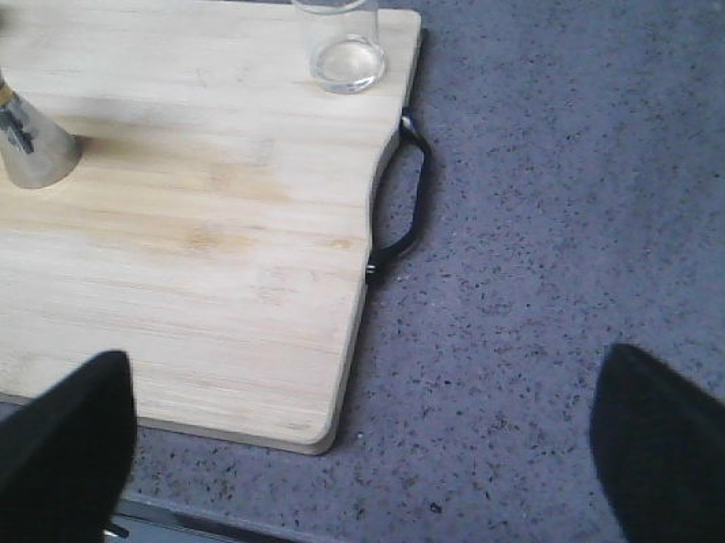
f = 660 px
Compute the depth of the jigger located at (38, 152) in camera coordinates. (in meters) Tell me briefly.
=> About 0.350 metres from the camera.
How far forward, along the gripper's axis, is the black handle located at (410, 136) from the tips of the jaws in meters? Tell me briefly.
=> 0.263 metres from the fingertips.
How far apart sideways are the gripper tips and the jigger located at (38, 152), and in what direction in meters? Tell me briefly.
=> For the jigger located at (38, 152): 0.173 metres left.
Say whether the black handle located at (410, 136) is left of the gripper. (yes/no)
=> no
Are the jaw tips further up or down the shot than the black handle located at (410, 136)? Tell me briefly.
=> The jaw tips are further down in the shot.
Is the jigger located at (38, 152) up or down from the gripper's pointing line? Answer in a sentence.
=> The gripper should go down.
